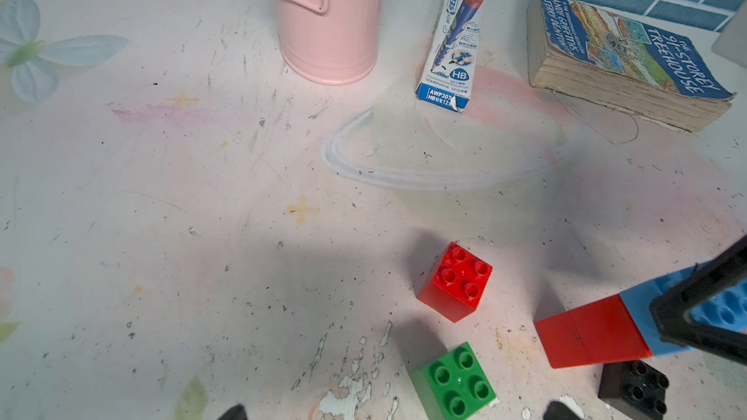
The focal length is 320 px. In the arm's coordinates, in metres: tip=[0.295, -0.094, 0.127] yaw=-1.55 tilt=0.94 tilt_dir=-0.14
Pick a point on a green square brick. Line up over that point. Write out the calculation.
Green square brick: pixel (452, 387)
Going straight down, the gripper lands at: (356, 400)
Offset right in the image ≈ 0.049 m
Offset up in the image ≈ 0.007 m
Image right, in the arm's axes = (cos(yaw), sin(yaw)) = (cos(-1.55), sin(-1.55)) = (0.021, -1.000)
Image up, in the arm's axes = (-sin(yaw), cos(yaw)) = (1.000, 0.021)
Move = offset right × image right + offset up × image up = 0.049 × (0.021, -1.000) + 0.007 × (1.000, 0.021) = (0.008, -0.049) m
Target = tip + move = (0.295, -0.094) + (0.008, -0.049) = (0.303, -0.143) m
Distance to move = √(0.008² + (-0.049)²) = 0.050 m
Lined up before moving (within 0.02 m)? 0.050 ≥ 0.02, so no
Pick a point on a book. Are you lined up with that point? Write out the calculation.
Book: pixel (604, 58)
Going straight down, the gripper lands at: (356, 400)
Offset right in the image ≈ 0.236 m
Offset up in the image ≈ 0.292 m
Image right, in the arm's axes = (cos(yaw), sin(yaw)) = (cos(-1.55), sin(-1.55)) = (0.021, -1.000)
Image up, in the arm's axes = (-sin(yaw), cos(yaw)) = (1.000, 0.021)
Move = offset right × image right + offset up × image up = 0.236 × (0.021, -1.000) + 0.292 × (1.000, 0.021) = (0.297, -0.230) m
Target = tip + move = (0.295, -0.094) + (0.297, -0.230) = (0.592, -0.324) m
Distance to move = √(0.297² + (-0.230)²) = 0.376 m
Lined up (within 0.02 m)? 0.376 ≥ 0.02, so no
